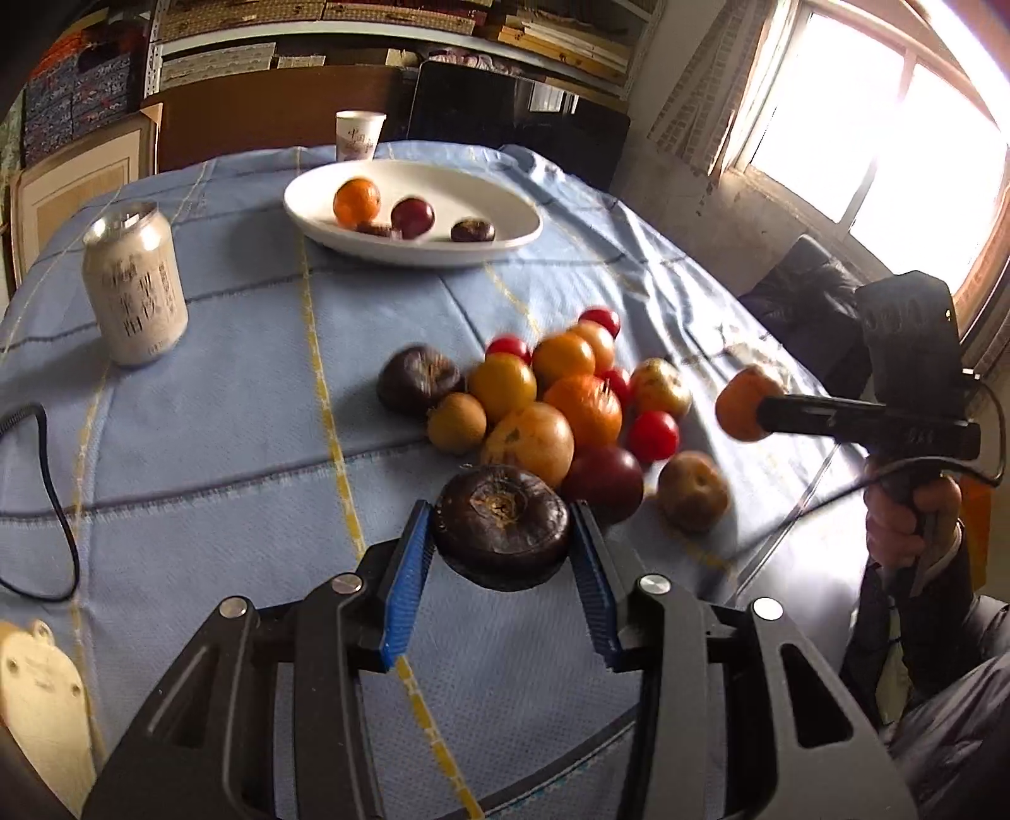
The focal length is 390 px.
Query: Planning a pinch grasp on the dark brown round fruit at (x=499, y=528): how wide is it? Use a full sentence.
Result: The estimated width of the dark brown round fruit at (x=499, y=528) is 1.5 inches.
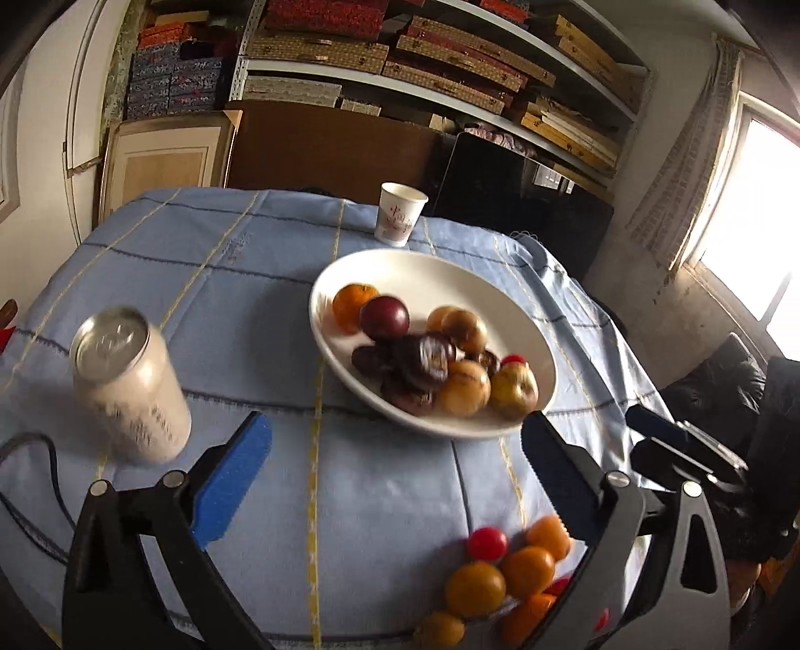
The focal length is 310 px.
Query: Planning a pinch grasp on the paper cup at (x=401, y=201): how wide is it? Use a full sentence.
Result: The estimated width of the paper cup at (x=401, y=201) is 2.3 inches.
